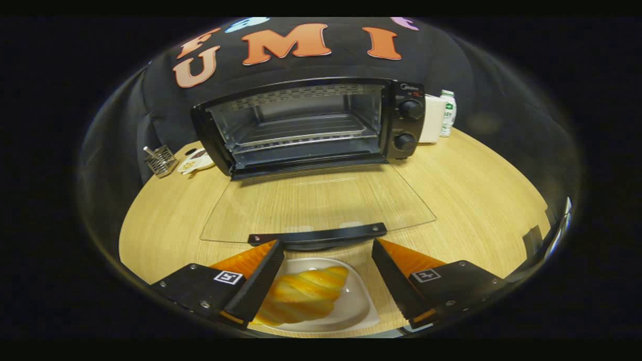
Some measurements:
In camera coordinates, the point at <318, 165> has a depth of 0.287 m.
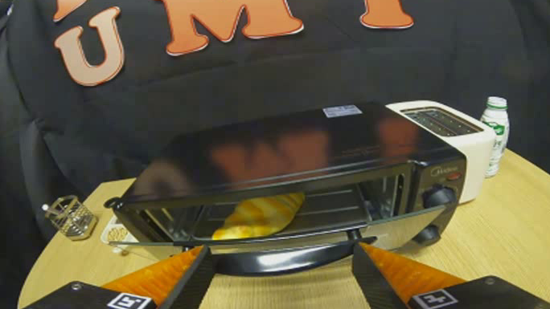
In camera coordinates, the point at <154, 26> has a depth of 0.640 m.
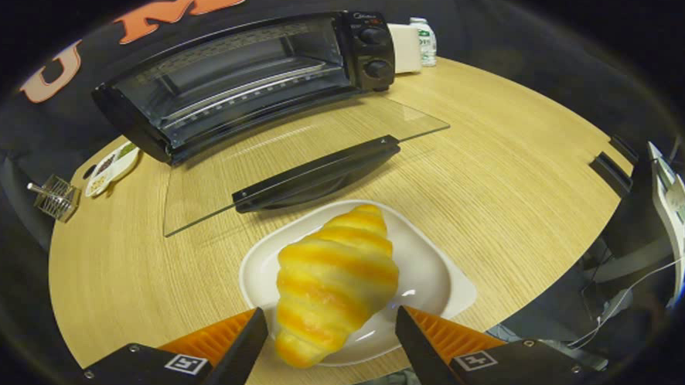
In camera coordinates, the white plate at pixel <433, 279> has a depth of 0.165 m.
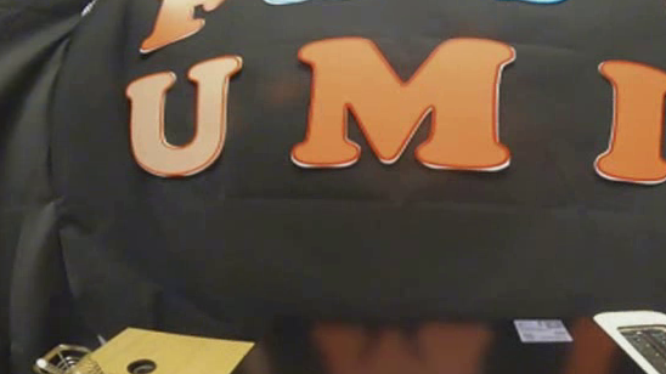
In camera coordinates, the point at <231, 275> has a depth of 0.845 m.
